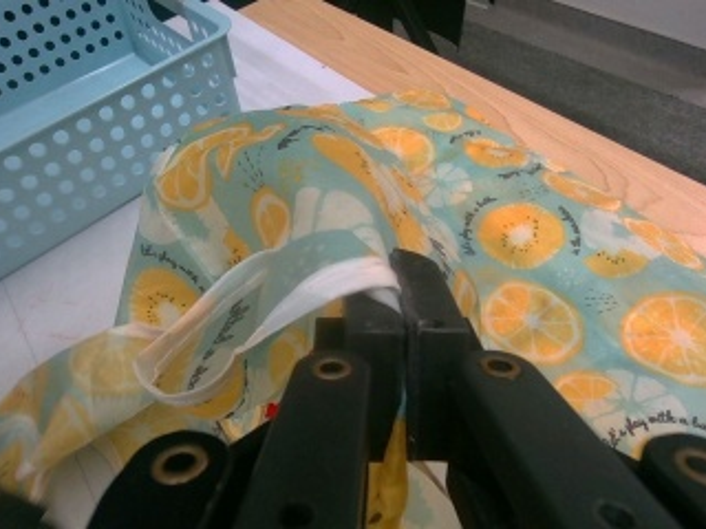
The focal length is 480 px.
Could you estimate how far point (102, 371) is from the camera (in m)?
0.20

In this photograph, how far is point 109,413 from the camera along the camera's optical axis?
19.9 cm

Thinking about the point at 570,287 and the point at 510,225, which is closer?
the point at 570,287

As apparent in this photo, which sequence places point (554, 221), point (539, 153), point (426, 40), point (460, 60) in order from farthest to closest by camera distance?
point (460, 60) > point (426, 40) > point (539, 153) > point (554, 221)

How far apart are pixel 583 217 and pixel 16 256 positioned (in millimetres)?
356

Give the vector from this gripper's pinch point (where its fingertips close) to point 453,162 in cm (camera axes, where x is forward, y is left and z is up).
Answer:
(21.4, -6.2, 7.6)

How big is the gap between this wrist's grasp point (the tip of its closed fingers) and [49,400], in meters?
0.18

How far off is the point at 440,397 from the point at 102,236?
311mm

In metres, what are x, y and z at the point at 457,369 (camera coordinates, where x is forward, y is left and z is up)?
(0.073, -0.016, -0.016)

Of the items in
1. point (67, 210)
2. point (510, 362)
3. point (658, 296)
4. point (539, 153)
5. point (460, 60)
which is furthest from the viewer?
point (460, 60)

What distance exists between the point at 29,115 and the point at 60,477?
333 mm

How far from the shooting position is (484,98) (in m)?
0.41

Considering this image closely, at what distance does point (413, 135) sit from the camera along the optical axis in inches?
13.55

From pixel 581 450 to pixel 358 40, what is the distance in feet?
1.61

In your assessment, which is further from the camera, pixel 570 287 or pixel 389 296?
pixel 570 287

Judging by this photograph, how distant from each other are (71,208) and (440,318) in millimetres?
308

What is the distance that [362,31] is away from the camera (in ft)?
1.61

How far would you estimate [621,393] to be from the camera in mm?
228

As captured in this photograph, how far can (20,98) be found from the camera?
0.42 m

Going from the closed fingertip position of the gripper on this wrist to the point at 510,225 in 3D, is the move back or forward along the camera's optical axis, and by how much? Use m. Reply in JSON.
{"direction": "forward", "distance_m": 0.175}

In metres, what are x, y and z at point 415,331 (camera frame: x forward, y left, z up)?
(0.078, -0.010, -0.011)

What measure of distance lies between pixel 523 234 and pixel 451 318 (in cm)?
22.0

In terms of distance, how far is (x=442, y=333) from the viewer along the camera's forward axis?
77mm

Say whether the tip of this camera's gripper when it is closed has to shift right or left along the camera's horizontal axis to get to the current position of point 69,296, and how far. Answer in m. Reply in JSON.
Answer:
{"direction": "left", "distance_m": 0.185}

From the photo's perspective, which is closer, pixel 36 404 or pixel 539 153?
pixel 36 404

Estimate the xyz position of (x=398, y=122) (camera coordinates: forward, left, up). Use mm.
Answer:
(353, -33, 105)

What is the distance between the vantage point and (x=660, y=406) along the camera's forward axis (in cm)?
22.3
